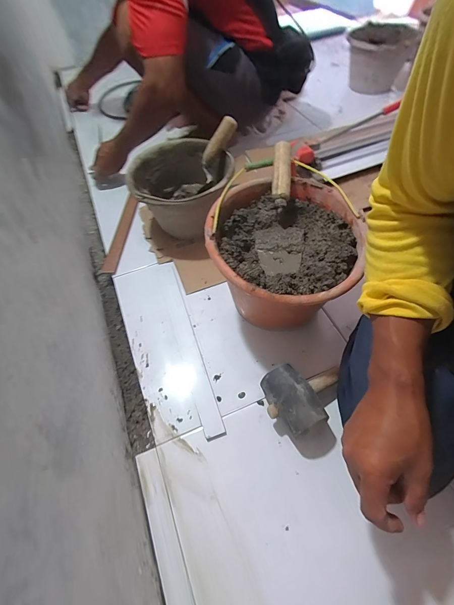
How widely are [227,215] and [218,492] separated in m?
0.475

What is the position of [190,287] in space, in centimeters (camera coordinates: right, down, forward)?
(-8.4, -3.5, 70.1)

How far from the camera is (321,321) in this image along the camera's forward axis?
24.99 inches

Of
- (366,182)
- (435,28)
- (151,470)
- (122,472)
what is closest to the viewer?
(435,28)

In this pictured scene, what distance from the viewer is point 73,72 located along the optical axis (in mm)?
1594

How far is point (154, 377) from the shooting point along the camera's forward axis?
57.9 centimetres

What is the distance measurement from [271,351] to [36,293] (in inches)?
16.28

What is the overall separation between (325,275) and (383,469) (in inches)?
10.40

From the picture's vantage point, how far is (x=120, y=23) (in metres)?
0.761

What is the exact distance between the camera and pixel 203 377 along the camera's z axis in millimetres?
575

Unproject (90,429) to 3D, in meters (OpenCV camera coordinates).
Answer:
(-0.172, 0.160, 0.378)

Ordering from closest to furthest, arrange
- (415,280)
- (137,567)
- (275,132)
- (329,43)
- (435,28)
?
1. (435,28)
2. (415,280)
3. (137,567)
4. (275,132)
5. (329,43)

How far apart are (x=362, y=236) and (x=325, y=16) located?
2254mm

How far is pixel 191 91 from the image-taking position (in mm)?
792

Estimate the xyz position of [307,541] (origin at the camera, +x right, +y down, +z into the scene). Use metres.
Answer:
(0.116, 0.344, 0.433)

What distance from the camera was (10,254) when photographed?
0.339 metres

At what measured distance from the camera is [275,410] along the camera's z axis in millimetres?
489

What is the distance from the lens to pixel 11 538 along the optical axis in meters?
0.194

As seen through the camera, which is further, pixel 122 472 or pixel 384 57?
pixel 384 57

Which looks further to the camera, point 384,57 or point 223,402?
point 384,57

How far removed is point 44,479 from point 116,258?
0.585m

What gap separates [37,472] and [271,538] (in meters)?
0.354

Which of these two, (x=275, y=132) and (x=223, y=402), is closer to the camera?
(x=223, y=402)
